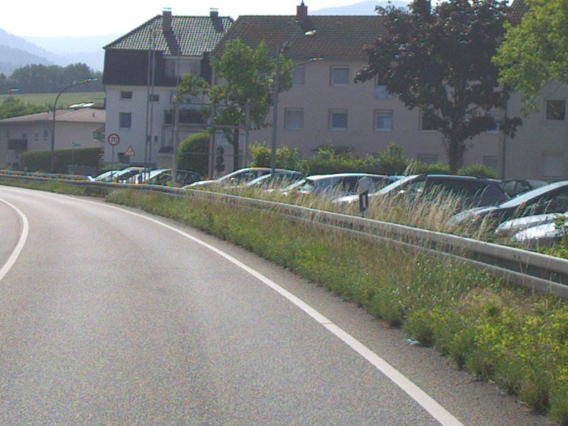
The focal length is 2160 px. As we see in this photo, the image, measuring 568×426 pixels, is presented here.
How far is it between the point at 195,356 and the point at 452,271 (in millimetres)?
3728

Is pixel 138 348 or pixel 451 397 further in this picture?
pixel 138 348

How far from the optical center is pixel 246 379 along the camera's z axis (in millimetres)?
15808

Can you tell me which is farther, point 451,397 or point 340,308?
point 340,308

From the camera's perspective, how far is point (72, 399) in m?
14.4

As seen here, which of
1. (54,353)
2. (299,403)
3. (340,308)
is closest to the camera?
(299,403)

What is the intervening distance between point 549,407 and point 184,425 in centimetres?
221

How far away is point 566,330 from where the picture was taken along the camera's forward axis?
15691 millimetres

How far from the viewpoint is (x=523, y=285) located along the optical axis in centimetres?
1921

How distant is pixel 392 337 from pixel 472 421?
6460mm

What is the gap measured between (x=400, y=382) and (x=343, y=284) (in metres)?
10.8

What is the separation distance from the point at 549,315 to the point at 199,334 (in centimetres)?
485

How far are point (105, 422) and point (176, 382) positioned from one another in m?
2.48

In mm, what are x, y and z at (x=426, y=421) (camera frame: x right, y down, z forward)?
(866, 1264, 13263)

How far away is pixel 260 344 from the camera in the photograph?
1887 centimetres

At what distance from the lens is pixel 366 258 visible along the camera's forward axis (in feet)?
86.9

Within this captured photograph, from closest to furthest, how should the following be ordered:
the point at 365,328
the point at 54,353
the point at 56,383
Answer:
the point at 56,383, the point at 54,353, the point at 365,328

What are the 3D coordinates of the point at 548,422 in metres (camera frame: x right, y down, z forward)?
(1.61, 1.27, 13.26)

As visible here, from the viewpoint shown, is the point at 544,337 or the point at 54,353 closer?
the point at 544,337

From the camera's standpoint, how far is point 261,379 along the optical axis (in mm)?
15825

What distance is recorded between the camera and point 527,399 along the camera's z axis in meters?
14.3

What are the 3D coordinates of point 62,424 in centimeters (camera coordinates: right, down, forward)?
(-133, 127, 1301)

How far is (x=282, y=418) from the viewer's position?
13.4 meters
